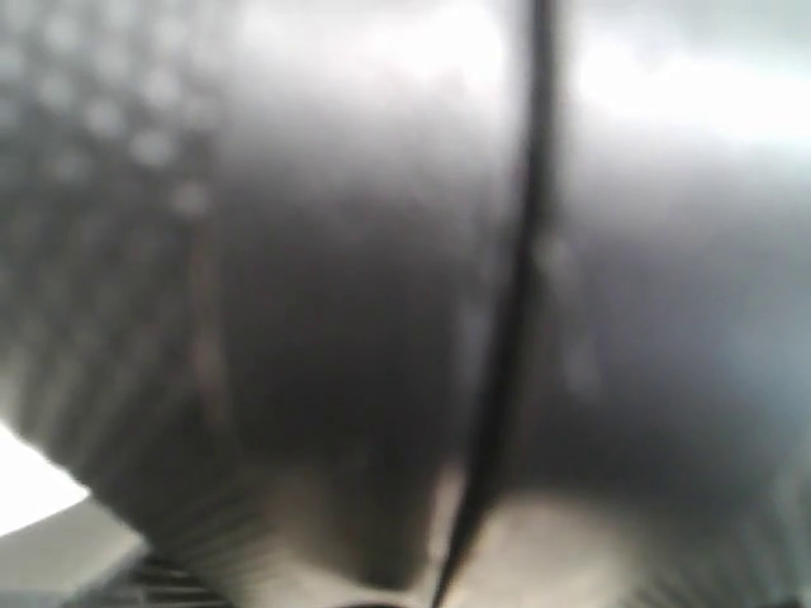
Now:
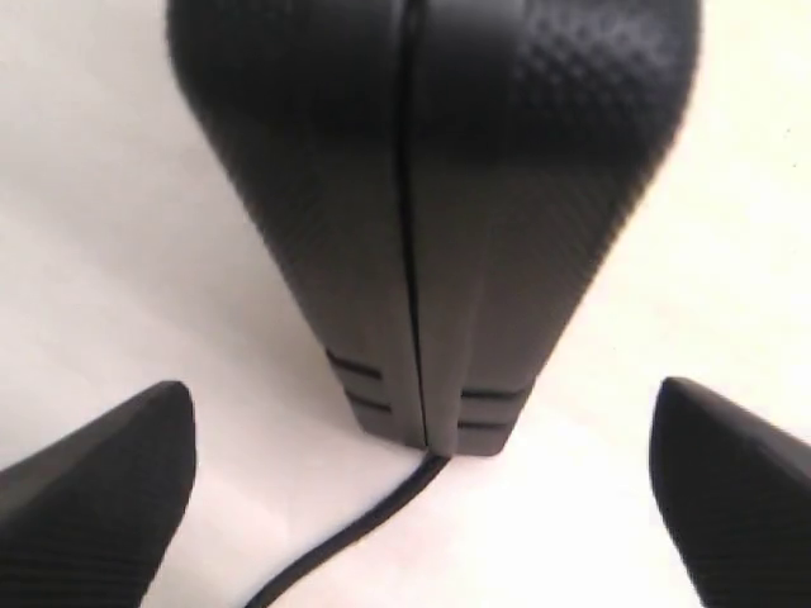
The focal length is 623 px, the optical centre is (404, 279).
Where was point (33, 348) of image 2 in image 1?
out of view
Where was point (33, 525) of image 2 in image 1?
on the gripper
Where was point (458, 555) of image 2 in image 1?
out of view
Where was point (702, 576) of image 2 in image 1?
on the gripper
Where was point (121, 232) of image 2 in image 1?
out of view
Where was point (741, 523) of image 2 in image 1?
on the gripper
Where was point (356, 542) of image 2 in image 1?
out of view
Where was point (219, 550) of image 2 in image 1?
out of view
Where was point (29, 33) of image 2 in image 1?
out of view
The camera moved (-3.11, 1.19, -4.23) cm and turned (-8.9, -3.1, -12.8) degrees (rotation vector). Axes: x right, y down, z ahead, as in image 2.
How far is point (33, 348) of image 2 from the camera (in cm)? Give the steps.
Same point in image 1: out of view, so can't triangulate
Estimated depth ~ 24.3 cm
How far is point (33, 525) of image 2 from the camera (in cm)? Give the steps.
Same point in image 1: it moves with the camera, so can't triangulate
Estimated depth ~ 7.2 cm
